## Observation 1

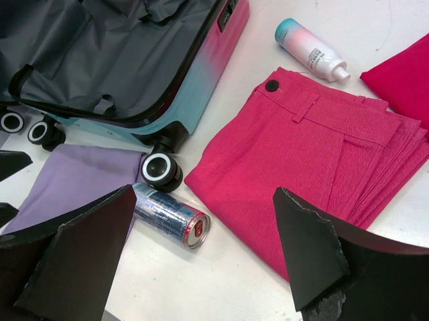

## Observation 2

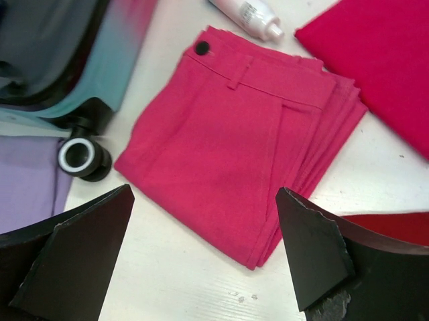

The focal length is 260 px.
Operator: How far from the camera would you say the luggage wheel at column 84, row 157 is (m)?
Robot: about 0.334 m
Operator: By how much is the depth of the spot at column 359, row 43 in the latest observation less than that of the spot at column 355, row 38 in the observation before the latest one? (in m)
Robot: 0.094 m
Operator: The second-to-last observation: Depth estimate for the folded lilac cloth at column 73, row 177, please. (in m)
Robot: about 0.503 m
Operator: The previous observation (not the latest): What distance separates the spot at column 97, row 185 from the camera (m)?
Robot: about 0.475 m
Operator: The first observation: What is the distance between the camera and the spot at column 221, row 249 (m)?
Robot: about 0.364 m
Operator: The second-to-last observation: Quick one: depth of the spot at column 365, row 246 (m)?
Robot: about 0.071 m
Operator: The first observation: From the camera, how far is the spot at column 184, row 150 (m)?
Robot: about 0.455 m
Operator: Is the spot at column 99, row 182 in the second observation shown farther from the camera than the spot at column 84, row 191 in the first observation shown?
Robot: nope
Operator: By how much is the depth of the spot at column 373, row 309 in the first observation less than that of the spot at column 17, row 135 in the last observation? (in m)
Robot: 0.358 m
